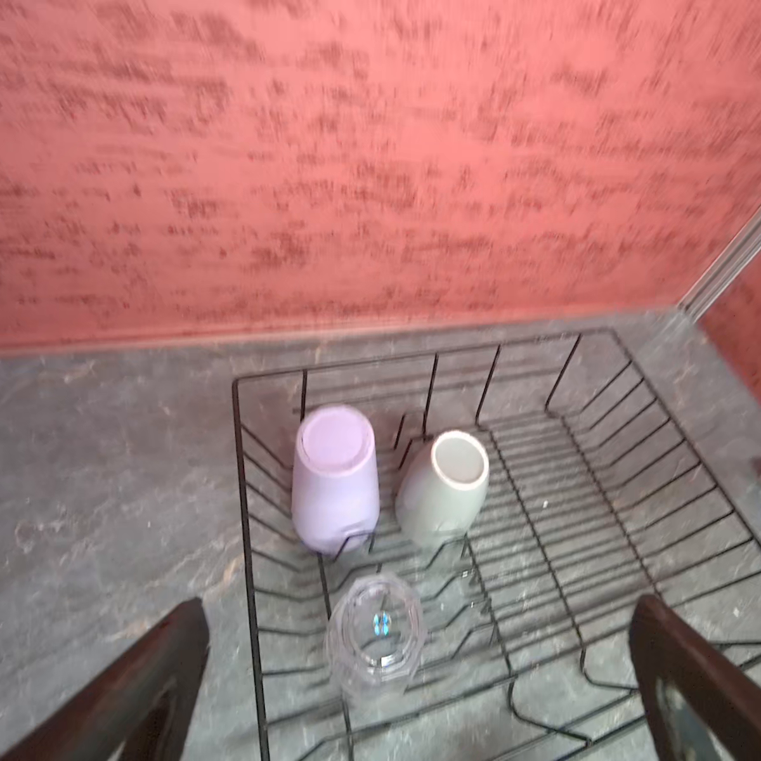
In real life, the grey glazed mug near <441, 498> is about 0.118 meters long.
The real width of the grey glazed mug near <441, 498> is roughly 0.073 meters.
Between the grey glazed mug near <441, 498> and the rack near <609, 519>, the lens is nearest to the grey glazed mug.
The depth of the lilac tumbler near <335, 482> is 0.324 meters.
